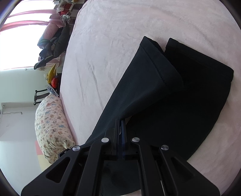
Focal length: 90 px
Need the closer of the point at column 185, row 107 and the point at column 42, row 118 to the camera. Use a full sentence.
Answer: Of the point at column 185, row 107 and the point at column 42, row 118, the shallower in depth is the point at column 185, row 107.
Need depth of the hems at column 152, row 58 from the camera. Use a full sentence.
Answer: The camera is separated from the hems at column 152, row 58 by 13.2 cm.
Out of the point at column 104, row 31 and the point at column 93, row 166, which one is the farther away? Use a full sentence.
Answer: Checking the point at column 104, row 31 against the point at column 93, row 166, the farther from the camera turns out to be the point at column 104, row 31.
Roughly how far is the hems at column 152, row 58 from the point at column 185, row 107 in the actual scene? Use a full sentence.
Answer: The hems at column 152, row 58 and the point at column 185, row 107 are 9.6 cm apart.
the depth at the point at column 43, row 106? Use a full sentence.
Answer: The depth of the point at column 43, row 106 is 72.3 cm.
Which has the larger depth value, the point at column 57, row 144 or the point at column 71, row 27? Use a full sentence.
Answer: Measured from the camera, the farther of the point at column 57, row 144 and the point at column 71, row 27 is the point at column 71, row 27.
